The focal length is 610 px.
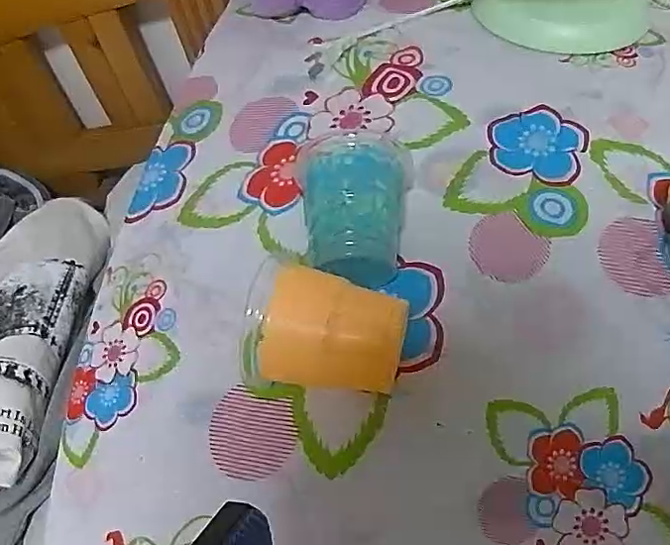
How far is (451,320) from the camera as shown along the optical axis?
36.6 centimetres

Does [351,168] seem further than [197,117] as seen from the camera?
No

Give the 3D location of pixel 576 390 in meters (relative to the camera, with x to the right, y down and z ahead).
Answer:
(0.136, 0.068, 0.323)

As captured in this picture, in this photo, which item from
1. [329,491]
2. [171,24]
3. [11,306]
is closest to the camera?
[329,491]

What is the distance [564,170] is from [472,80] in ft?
0.414

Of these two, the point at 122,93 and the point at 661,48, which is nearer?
the point at 661,48

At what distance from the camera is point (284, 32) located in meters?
0.581

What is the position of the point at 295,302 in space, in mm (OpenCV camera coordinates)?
(-21, 15, 319)

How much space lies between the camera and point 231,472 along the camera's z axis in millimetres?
345

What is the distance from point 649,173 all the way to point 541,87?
123mm

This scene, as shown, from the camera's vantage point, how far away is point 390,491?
31.7 centimetres

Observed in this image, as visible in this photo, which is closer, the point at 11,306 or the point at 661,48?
the point at 661,48

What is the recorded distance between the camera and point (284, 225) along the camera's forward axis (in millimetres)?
437

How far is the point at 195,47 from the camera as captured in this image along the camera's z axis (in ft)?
2.274

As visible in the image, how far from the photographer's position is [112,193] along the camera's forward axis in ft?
2.506

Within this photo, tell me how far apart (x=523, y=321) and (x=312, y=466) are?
0.153 meters

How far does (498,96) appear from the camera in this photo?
0.470 metres

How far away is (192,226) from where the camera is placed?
0.458 metres

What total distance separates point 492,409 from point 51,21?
0.711 meters

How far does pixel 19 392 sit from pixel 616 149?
21.97 inches

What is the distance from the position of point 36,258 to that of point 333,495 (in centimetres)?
50.0

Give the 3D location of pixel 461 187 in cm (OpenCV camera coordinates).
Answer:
(8.8, -6.0, 42.2)

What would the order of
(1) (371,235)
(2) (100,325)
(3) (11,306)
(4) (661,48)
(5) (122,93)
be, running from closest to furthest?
(1) (371,235) < (2) (100,325) < (4) (661,48) < (3) (11,306) < (5) (122,93)
